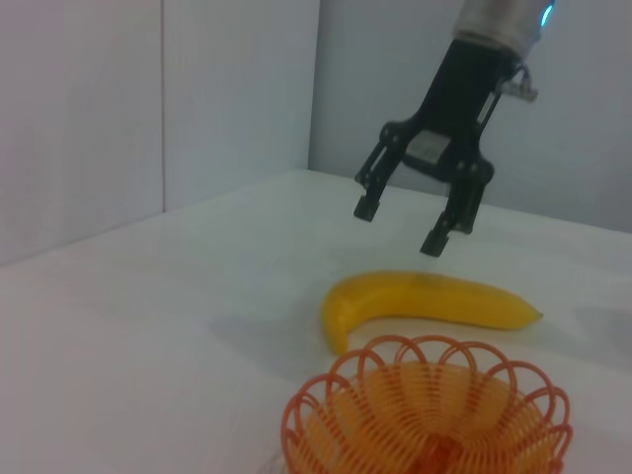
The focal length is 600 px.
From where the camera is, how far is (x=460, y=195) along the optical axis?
0.46 meters

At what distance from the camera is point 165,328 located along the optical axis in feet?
1.51

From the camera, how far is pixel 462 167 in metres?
0.45

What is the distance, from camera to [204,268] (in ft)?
1.89

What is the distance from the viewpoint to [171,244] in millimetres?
625

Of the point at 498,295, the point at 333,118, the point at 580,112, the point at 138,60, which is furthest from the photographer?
the point at 333,118

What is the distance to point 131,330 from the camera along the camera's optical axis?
453 mm

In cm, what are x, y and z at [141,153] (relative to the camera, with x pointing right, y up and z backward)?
(-18.2, 9.4, -65.7)

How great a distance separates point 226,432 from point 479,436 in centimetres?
14.3

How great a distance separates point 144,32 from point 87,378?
382mm

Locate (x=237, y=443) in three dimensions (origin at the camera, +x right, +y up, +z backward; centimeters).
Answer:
(-4.1, -11.6, -34.4)

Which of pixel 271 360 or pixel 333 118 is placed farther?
pixel 333 118

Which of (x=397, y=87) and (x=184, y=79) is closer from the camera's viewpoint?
(x=184, y=79)

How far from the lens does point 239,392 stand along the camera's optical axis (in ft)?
1.28

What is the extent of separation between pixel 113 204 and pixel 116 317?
202 millimetres

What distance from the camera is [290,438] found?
27.6 cm

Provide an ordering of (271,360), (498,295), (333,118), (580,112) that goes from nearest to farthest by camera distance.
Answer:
(271,360), (498,295), (580,112), (333,118)

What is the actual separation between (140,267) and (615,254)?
0.55m

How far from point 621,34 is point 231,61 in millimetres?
520

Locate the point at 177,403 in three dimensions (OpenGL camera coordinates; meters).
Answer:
(-0.082, -0.101, -0.374)

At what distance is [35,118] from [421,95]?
23.32 inches

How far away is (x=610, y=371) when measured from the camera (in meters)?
0.46
